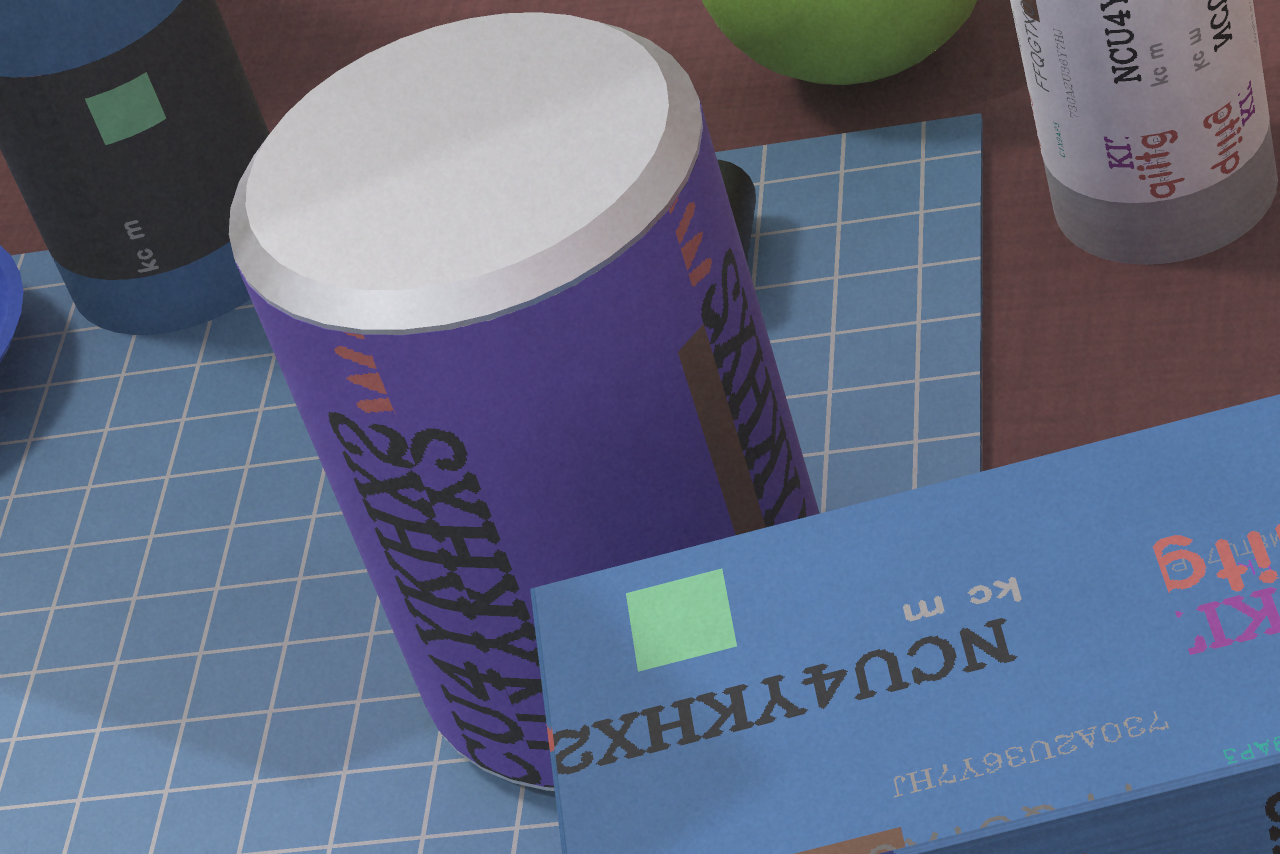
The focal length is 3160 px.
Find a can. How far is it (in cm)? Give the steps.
Location: (514, 338)
Endpoints: (328, 478), (756, 295)
Apparent span = √((756 - 328)² + (478 - 295)²) = 465 px
Physical span ≈ 7.2 cm
Distance = focal length · physical span / apparent span = 3160 · 7.2 / 465 = 48.9 cm
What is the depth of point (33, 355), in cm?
65.0
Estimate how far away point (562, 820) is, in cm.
39.1
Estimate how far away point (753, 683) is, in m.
0.40
